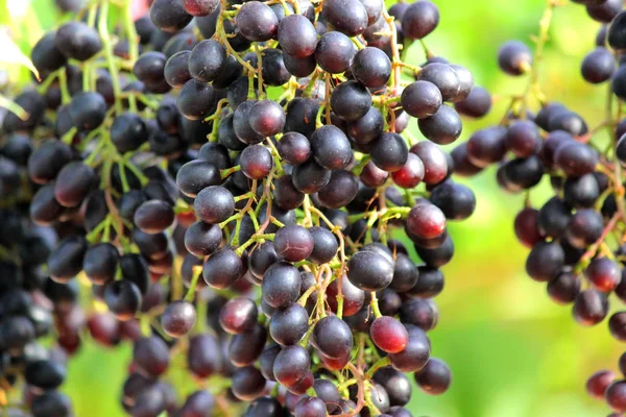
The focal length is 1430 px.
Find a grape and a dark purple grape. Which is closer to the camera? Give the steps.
Grape: pixel (77, 41), depth ≈ 53.1 cm
Dark purple grape: pixel (369, 271), depth ≈ 44.1 cm
Comparison: 44.1 < 53.1
Closer: dark purple grape
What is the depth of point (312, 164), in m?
0.444
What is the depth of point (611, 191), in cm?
51.8
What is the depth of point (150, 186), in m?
0.523
